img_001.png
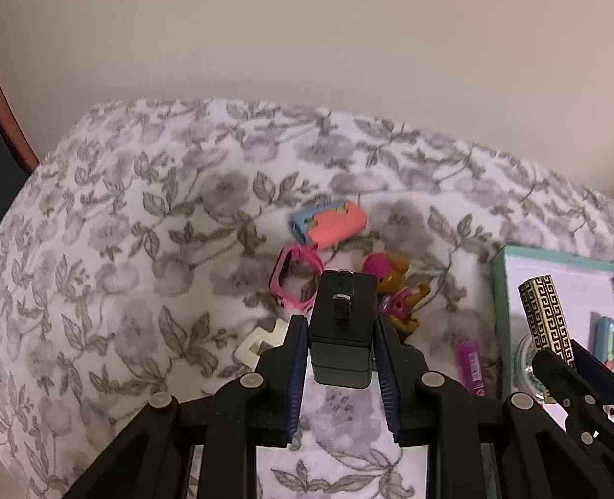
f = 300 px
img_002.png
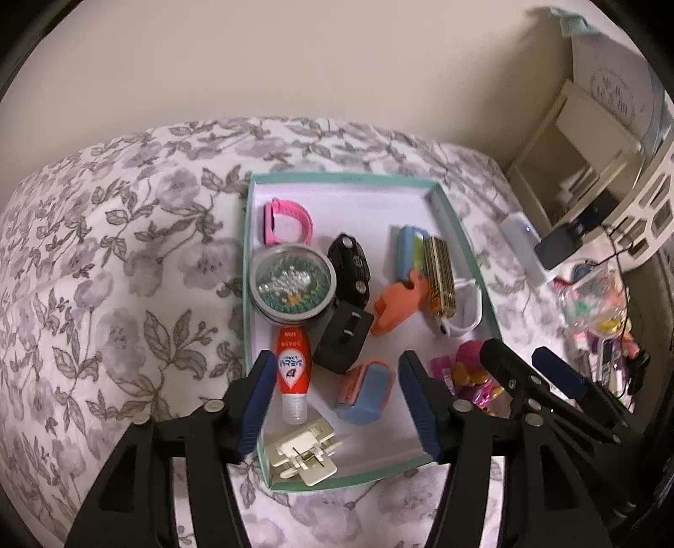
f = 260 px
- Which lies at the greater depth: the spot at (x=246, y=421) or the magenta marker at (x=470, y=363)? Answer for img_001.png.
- Looks like the magenta marker at (x=470, y=363).
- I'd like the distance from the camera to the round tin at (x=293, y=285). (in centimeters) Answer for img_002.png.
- 20.6 centimeters.
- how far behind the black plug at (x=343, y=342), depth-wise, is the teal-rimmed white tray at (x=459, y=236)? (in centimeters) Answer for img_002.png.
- Roughly 10.4 centimeters.
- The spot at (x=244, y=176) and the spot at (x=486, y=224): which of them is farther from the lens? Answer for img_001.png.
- The spot at (x=244, y=176) is the farther one.
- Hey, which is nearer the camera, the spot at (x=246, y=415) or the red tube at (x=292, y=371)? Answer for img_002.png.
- The spot at (x=246, y=415) is closer to the camera.
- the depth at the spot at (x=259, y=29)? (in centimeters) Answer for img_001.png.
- It's about 36.0 centimeters away.
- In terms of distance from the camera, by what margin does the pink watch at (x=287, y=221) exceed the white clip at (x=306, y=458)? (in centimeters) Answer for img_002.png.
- By about 12.5 centimeters.
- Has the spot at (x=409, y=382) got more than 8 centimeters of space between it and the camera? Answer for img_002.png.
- Yes.
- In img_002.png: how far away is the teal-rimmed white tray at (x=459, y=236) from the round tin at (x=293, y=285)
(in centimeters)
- Straight line: 19.9 centimeters.
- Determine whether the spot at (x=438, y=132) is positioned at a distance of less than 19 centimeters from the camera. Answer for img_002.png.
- No.
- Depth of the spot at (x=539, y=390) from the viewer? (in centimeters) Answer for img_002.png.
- Maybe 8.5 centimeters.
